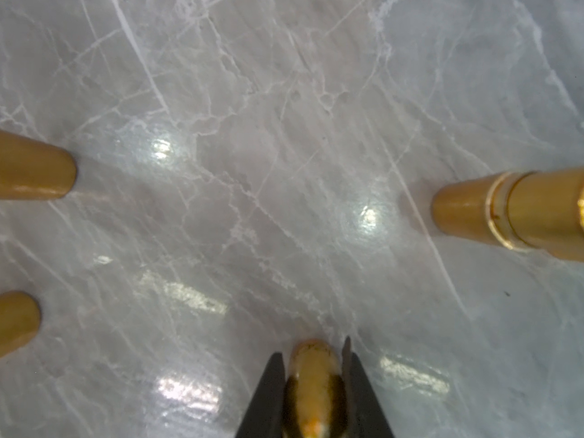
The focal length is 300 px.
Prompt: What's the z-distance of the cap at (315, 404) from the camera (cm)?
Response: approximately 8.0 cm

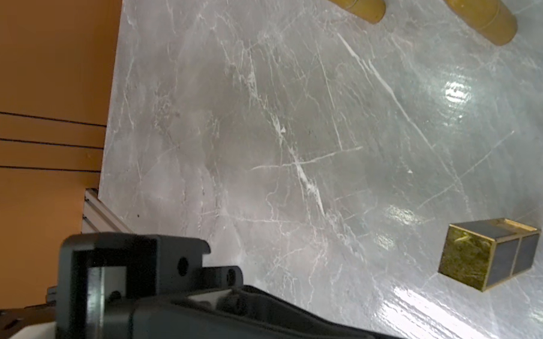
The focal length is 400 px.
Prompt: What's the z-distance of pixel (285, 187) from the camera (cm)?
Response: approximately 37.0 cm

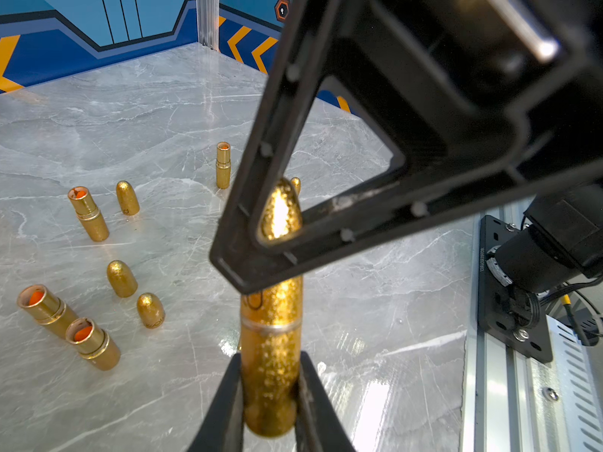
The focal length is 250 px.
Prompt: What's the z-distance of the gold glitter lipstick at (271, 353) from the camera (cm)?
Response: approximately 7.4 cm

